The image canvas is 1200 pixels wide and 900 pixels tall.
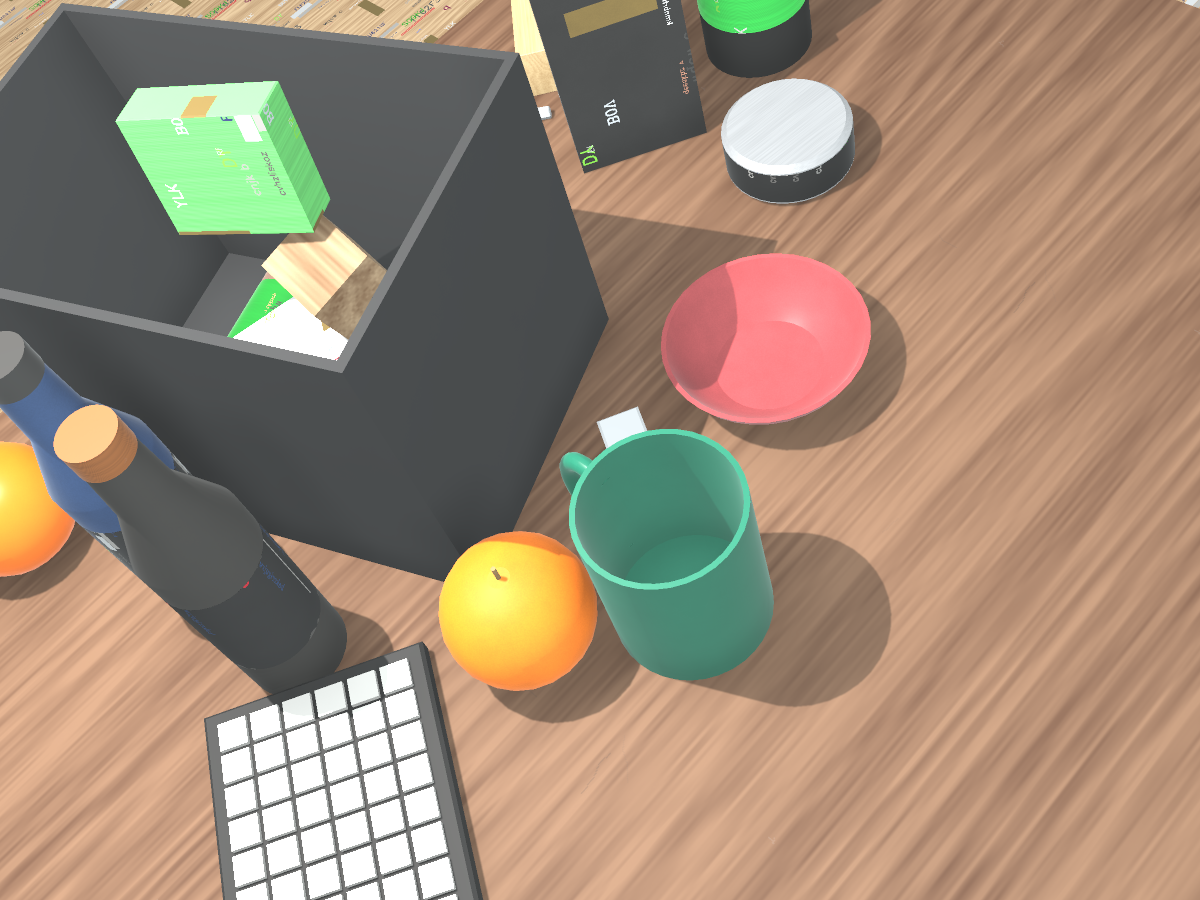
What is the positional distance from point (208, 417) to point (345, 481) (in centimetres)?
7.7

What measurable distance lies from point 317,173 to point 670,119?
0.28m

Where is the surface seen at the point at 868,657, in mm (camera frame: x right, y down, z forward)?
(140, 108, 689)

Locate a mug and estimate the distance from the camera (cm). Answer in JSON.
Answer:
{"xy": [669, 535], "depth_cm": 74.2}

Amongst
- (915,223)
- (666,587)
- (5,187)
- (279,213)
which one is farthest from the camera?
(915,223)

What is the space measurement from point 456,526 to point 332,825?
0.549 ft

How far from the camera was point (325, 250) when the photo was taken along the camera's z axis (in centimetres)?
72.2

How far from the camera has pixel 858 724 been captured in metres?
0.67

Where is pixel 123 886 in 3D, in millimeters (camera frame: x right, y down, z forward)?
(-255, 234, 710)

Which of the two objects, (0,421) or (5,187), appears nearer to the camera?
(5,187)

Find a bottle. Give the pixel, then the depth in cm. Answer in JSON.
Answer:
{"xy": [206, 556], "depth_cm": 63.0}

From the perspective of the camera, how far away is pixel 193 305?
92.3 centimetres

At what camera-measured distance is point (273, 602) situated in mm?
680

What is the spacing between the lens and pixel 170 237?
34.95 inches

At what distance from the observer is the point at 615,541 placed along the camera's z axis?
0.71 meters

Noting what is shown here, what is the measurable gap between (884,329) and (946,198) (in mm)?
108

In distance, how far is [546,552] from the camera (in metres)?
0.68

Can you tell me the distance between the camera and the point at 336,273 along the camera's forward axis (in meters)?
0.71

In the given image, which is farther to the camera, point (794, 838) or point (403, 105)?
point (403, 105)
